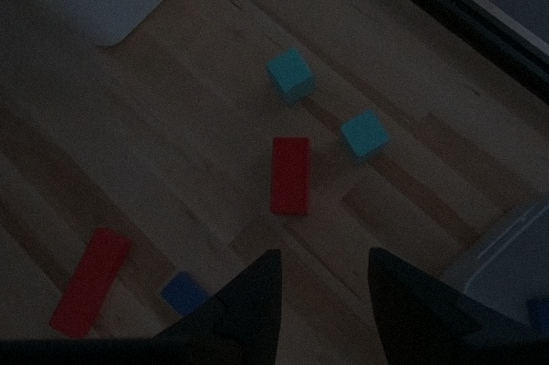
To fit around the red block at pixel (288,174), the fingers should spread three centimetres.
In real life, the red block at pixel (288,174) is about six centimetres long.
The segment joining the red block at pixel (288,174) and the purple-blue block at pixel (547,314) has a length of twenty-three centimetres.
